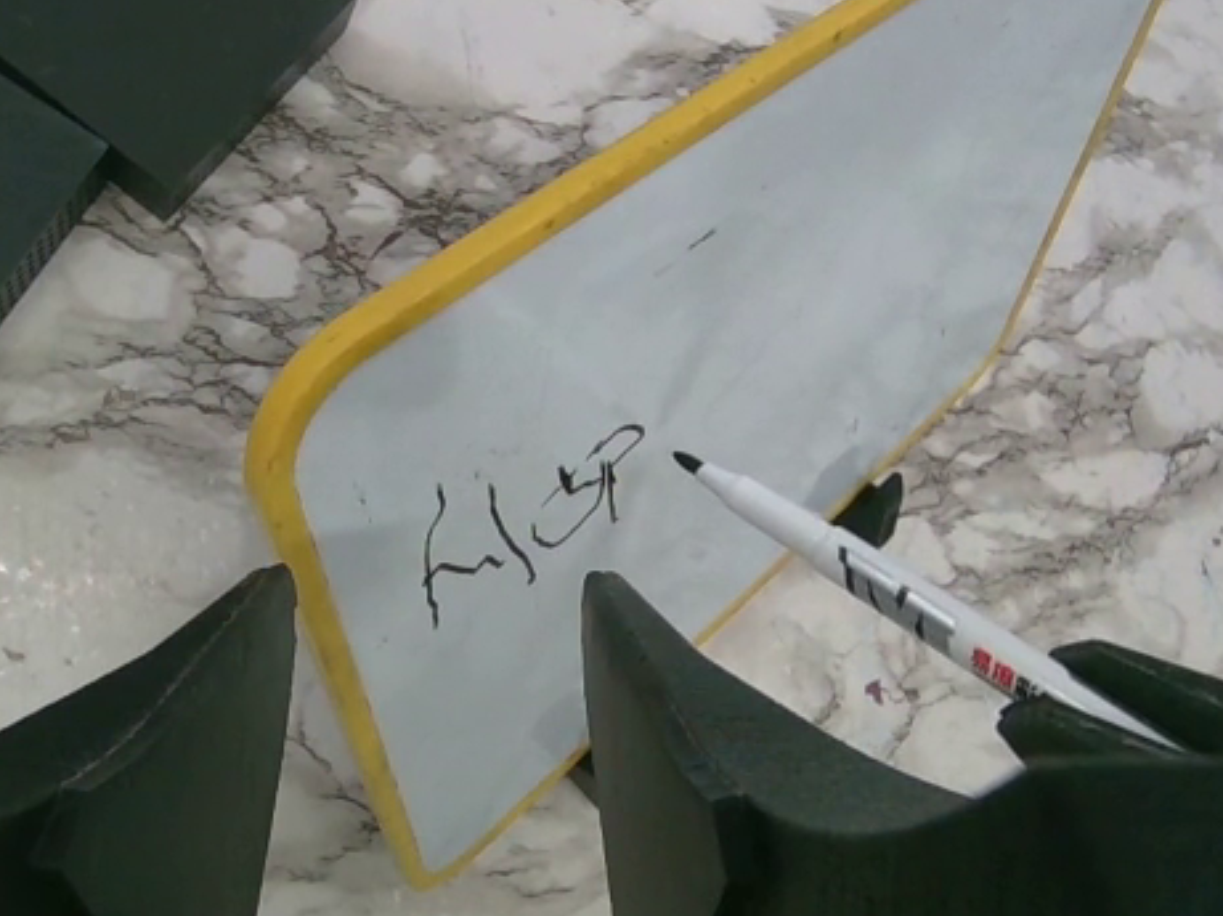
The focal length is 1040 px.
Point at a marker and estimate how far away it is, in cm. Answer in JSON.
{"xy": [1020, 670], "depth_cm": 18.5}
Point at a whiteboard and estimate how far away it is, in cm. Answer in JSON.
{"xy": [773, 306], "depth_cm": 22.6}
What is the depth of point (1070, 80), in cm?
27.9
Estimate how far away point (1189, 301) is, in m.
0.490
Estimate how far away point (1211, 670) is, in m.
0.446
